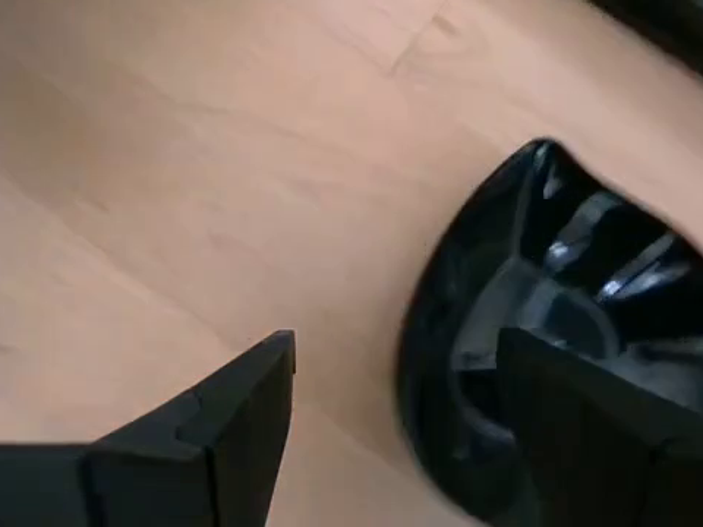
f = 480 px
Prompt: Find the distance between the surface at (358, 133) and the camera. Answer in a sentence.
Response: The surface at (358, 133) sits about 15 cm away.

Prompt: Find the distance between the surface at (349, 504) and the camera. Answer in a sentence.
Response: The surface at (349, 504) sits about 13 cm away.

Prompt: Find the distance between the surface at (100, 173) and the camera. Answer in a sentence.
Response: The surface at (100, 173) sits about 14 cm away.

